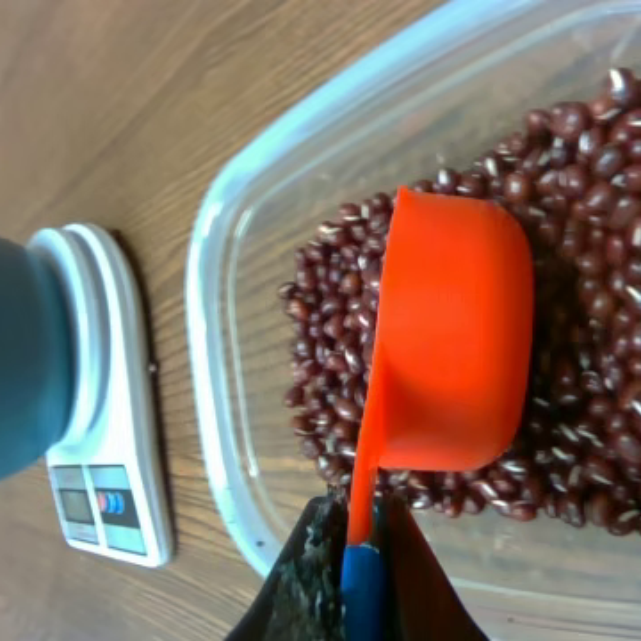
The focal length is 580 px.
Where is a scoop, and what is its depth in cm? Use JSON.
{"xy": [456, 285], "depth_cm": 10.8}
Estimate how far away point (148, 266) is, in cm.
35.5
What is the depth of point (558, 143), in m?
0.126
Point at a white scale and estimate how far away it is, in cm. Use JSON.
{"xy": [104, 462], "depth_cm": 35.6}
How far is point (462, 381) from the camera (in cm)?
10.7
